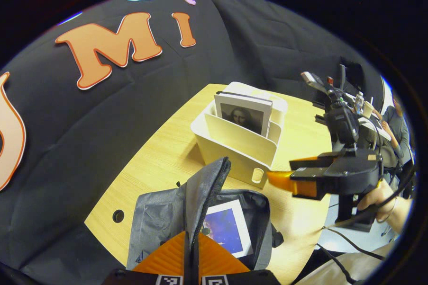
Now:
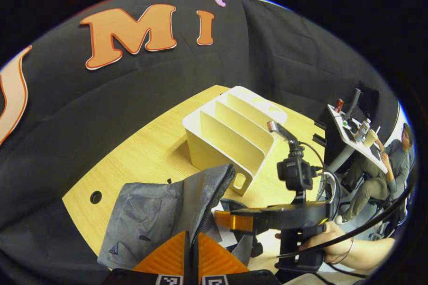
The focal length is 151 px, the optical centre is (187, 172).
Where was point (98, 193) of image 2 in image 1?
[119, 211]
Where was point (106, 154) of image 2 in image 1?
[119, 171]
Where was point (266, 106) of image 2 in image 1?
[265, 96]
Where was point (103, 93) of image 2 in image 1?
[102, 112]
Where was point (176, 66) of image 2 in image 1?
[167, 73]
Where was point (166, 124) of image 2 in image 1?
[172, 132]
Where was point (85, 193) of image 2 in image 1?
[106, 214]
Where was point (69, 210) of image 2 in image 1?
[94, 232]
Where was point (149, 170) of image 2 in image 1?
[166, 180]
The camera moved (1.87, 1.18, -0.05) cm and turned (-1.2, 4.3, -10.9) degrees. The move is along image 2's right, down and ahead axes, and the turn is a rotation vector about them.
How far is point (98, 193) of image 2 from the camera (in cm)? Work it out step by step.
In image 1: (119, 211)
Lens distortion: too large to triangulate
Estimated depth ~ 49.0 cm
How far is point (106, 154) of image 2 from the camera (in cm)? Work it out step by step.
In image 1: (119, 171)
Lens distortion: too large to triangulate
Estimated depth ~ 58.5 cm
